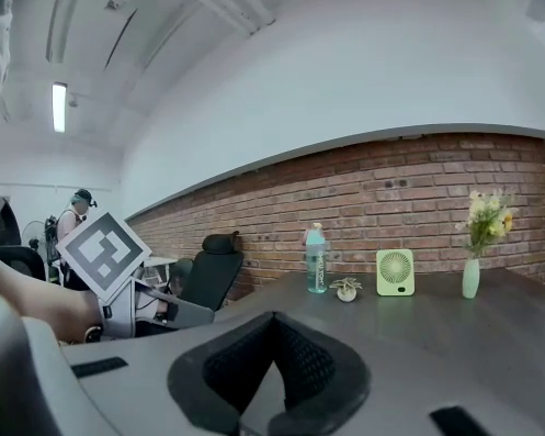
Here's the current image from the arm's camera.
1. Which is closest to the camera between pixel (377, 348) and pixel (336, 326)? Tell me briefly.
Pixel (377, 348), by the look of it.
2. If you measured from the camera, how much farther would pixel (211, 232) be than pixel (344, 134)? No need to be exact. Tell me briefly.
0.66 metres.
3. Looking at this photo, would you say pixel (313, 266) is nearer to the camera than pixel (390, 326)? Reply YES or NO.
NO.
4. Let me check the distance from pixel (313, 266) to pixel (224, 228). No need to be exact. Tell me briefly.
They're about 0.88 metres apart.
